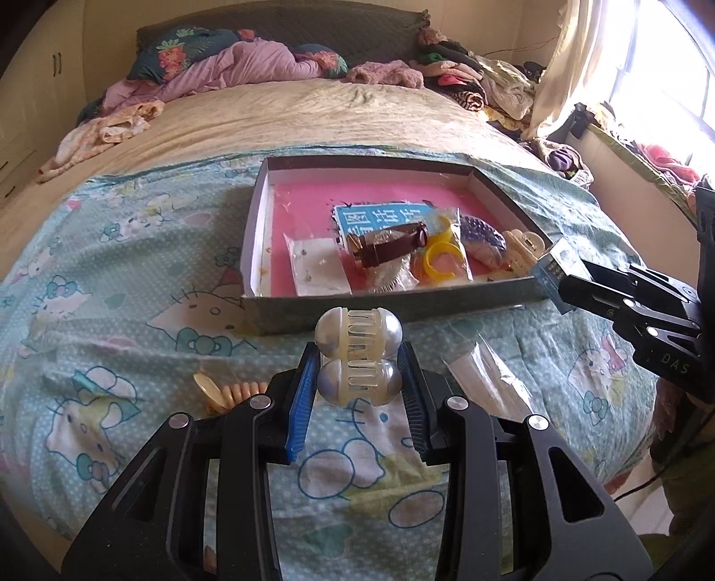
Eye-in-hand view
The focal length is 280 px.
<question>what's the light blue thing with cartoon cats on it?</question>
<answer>It's a Hello Kitty sheet spread over the bed.</answer>
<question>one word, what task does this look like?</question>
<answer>tidying</answer>
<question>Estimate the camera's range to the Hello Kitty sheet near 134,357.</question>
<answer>14.1 centimetres</answer>
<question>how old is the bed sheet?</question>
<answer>can't tell from the photo</answer>
